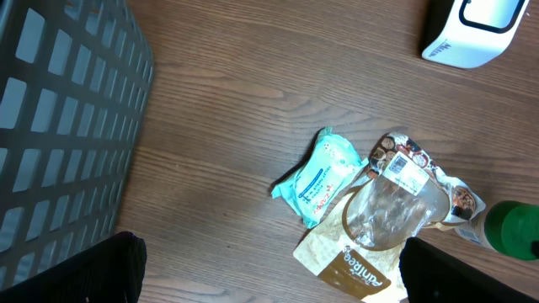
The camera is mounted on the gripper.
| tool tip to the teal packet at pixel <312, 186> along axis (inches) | 9.0 |
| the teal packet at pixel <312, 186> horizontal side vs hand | right |
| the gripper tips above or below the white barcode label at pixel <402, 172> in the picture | below |
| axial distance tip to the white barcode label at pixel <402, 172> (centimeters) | 24.1 |
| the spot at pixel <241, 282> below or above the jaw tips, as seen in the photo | below |
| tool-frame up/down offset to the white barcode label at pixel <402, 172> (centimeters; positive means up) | -10.9 |
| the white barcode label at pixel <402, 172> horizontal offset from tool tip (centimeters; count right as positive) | 17.4 |
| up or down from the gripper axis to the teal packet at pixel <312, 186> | down |
